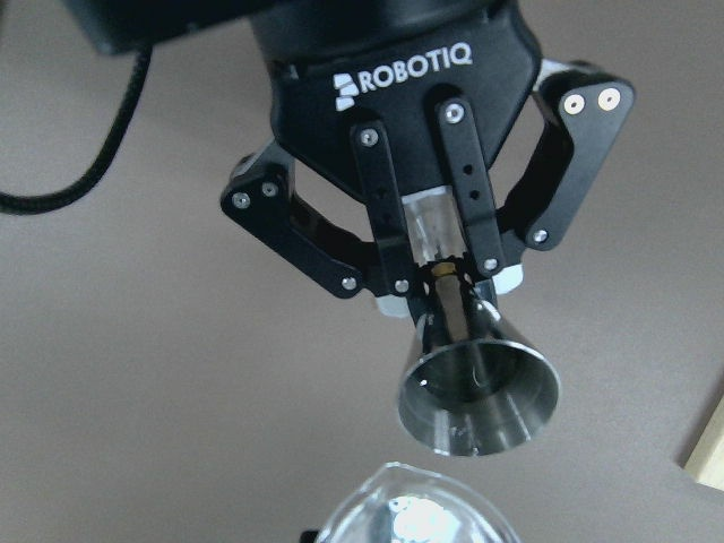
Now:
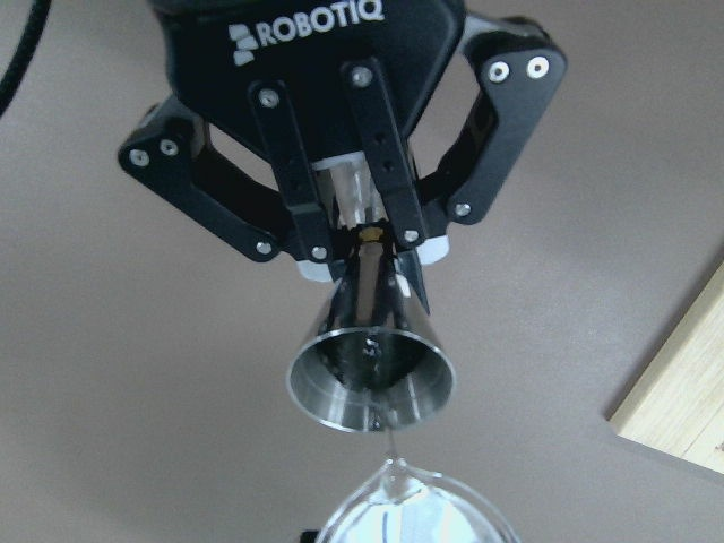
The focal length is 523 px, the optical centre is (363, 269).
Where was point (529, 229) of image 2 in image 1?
[585, 271]
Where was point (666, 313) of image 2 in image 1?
out of view
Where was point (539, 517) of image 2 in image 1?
out of view
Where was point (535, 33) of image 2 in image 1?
moved
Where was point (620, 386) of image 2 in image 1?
[691, 428]
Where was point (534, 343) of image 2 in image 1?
[600, 388]
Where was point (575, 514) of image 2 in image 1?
out of view
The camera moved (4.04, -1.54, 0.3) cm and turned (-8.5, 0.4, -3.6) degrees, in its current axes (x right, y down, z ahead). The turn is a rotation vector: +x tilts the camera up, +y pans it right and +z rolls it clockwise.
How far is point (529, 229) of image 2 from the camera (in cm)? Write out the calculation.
Match in image 1: (585, 271)
Lens distortion: small
Corrected for the turn = (585, 271) rotated by (8.5, -0.4, 3.6) degrees = (584, 207)
Shift in x = 584 - 529 = 55 px
Pixels from centre = 584 - 363 = 221 px
Depth = (focal length * move right - pixels from centre * move ahead) / shift = (523 * 4.04 - 221 * 0.3) / 55 = (2112.92 - 66.3) / 55 = 2046.62 / 55 = 37.2 cm
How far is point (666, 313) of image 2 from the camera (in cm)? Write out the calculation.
Match in image 1: out of view, so can't triangulate
Depth ~ 40.0 cm
